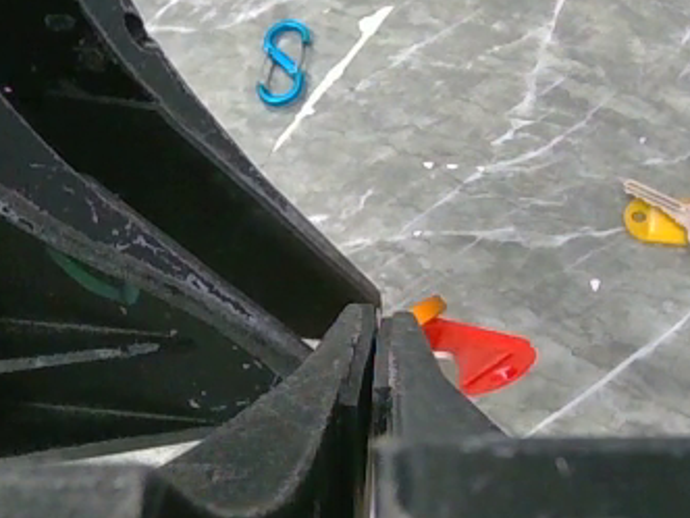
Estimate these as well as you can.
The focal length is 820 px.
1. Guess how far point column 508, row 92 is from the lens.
~38.3 cm
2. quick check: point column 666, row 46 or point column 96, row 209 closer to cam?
Point column 96, row 209
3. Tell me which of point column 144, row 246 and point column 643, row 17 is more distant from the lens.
Point column 643, row 17
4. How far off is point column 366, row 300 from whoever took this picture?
~18.4 cm
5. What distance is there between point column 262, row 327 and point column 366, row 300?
~3.8 cm
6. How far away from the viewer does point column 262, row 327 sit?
~15.2 cm
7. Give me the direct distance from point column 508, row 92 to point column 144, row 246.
~27.6 cm
